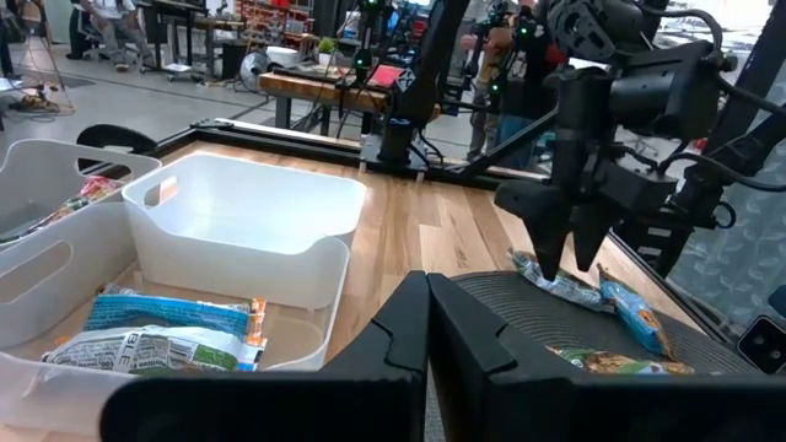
Q1. By how much, and which way, is the blue wrapper at (634, 312) off to the side of the gripper in m? Tell me briefly.
A1. From here, 0.22 m to the right.

Q2. If the hand keeps moving straight where it points, how far until the fingertips are level with the blue wrapper at (634, 312) in m? Tell me briefly.
A2. Still 0.24 m.

